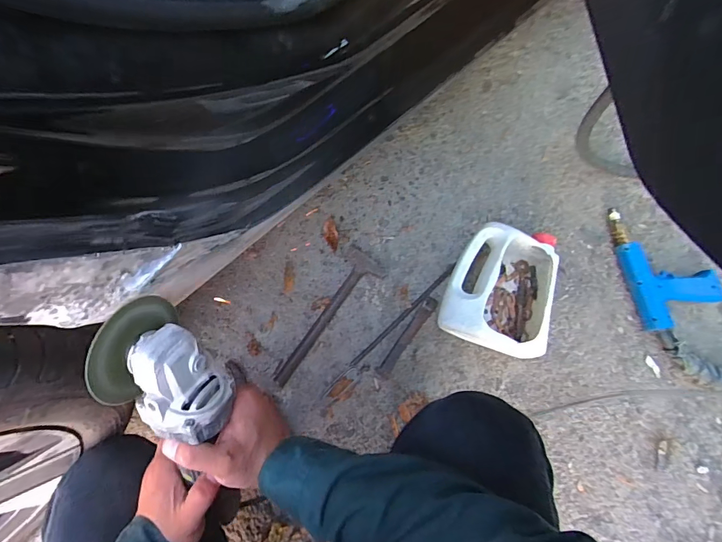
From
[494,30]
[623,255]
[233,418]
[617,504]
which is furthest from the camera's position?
[623,255]

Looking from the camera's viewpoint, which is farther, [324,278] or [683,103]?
[324,278]

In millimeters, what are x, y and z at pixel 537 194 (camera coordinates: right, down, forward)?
(372, -161, 862)

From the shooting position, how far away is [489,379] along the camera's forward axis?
736mm

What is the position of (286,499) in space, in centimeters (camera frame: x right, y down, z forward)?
(-7.0, 21.1, 36.2)

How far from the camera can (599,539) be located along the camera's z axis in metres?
0.687

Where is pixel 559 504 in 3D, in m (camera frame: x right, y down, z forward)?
(0.332, 0.394, 0.695)

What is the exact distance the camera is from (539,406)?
28.79 inches

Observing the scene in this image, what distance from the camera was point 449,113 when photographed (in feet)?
2.955

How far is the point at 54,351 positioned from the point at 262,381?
385mm

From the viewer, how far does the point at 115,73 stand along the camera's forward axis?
276 millimetres

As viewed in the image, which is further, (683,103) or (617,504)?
(617,504)

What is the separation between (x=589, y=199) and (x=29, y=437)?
1.031m

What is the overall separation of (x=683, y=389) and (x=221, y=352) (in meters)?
0.834

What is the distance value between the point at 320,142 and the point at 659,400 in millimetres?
745

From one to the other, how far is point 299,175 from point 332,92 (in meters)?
0.103

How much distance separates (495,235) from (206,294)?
0.555m

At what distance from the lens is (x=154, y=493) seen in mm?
383

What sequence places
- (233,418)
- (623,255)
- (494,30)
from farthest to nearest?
1. (623,255)
2. (494,30)
3. (233,418)

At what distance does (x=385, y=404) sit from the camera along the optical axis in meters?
0.719

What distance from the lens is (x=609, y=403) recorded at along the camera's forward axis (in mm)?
737

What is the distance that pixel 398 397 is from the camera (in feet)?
2.364

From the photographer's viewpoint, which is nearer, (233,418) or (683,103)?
(683,103)
